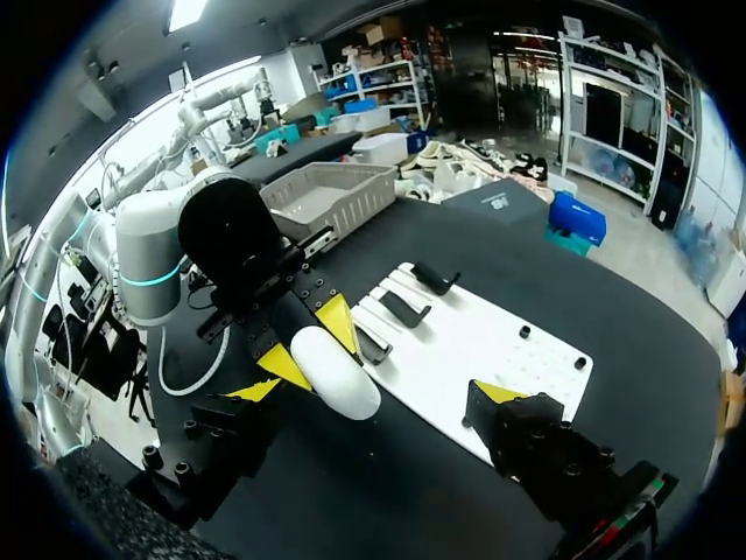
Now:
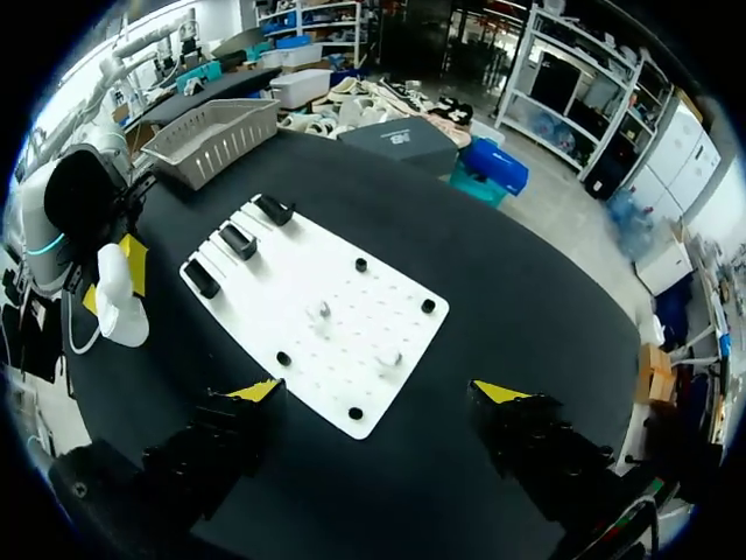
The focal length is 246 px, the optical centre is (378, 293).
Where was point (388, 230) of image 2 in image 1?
[535, 297]
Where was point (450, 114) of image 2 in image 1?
[529, 171]
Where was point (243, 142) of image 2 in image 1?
[367, 208]
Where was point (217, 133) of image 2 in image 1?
[344, 196]
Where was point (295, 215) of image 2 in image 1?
[453, 286]
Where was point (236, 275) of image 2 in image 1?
[401, 342]
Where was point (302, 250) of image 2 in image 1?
[466, 318]
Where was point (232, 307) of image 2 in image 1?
[401, 373]
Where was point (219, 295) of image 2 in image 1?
[386, 362]
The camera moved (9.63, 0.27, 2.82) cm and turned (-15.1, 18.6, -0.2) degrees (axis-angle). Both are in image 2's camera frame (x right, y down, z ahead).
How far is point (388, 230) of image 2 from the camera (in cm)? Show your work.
Match in image 1: (535, 297)
Lens distortion: too large to triangulate
Depth by eye ≈ 29.4 cm
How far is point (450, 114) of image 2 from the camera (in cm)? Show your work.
Match in image 1: (529, 171)
Lens distortion: too large to triangulate
Depth by eye ≈ 89.7 cm
